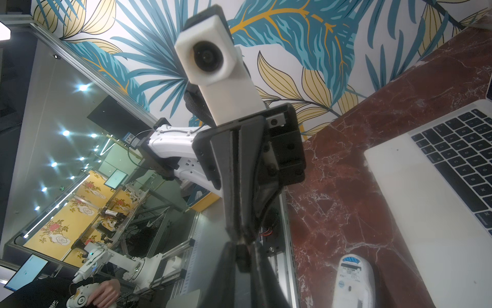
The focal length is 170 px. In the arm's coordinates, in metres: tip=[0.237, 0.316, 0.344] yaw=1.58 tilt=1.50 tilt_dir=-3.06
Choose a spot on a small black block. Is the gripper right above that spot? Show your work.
Small black block: at (241, 257)
Where the gripper would land: (243, 250)
Error right in the image ≈ 0.004 m
Error up in the image ≈ -0.007 m
Image right, in the arm's axes = (cos(yaw), sin(yaw)) = (cos(1.58), sin(1.58)) = (-0.009, 1.000)
Image up, in the arm's axes = (-sin(yaw), cos(yaw)) = (-1.000, -0.009)
Move = error right × image right + error up × image up = 0.004 × (-0.009, 1.000) + (-0.007) × (-1.000, -0.009) = (0.007, 0.004) m
New position = tip + move = (0.237, 0.316) + (0.007, 0.004) = (0.244, 0.320) m
Length of the move = √(0.007² + 0.004²) = 0.008 m
Lined up (within 0.02 m)? 0.008 < 0.02, so yes
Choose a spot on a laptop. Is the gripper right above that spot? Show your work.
Laptop: at (426, 186)
Where the gripper would land: (243, 250)
Error right in the image ≈ 0.164 m
Error up in the image ≈ 0.188 m
Image right, in the arm's axes = (cos(yaw), sin(yaw)) = (cos(1.58), sin(1.58)) = (-0.009, 1.000)
Image up, in the arm's axes = (-sin(yaw), cos(yaw)) = (-1.000, -0.009)
Move = error right × image right + error up × image up = 0.164 × (-0.009, 1.000) + 0.188 × (-1.000, -0.009) = (-0.189, 0.162) m
New position = tip + move = (0.237, 0.316) + (-0.189, 0.162) = (0.048, 0.478) m
Length of the move = √((-0.189)² + 0.162²) = 0.249 m
Lined up (within 0.02 m)? 0.249 ≥ 0.02, so no
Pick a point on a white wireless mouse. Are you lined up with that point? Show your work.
White wireless mouse: at (352, 283)
Where the gripper would land: (243, 250)
Error right in the image ≈ -0.025 m, ignoring height (the point only appears right of the landing spot because of the viewpoint)
Error up in the image ≈ 0.089 m, ignoring height (the point only appears below the landing spot because of the viewpoint)
Image right, in the arm's axes = (cos(yaw), sin(yaw)) = (cos(1.58), sin(1.58)) = (-0.009, 1.000)
Image up, in the arm's axes = (-sin(yaw), cos(yaw)) = (-1.000, -0.009)
Move = error right × image right + error up × image up = -0.025 × (-0.009, 1.000) + 0.089 × (-1.000, -0.009) = (-0.089, -0.026) m
New position = tip + move = (0.237, 0.316) + (-0.089, -0.026) = (0.148, 0.290) m
Length of the move = √((-0.089)² + (-0.026)²) = 0.093 m
Lined up (within 0.02 m)? 0.093 ≥ 0.02, so no
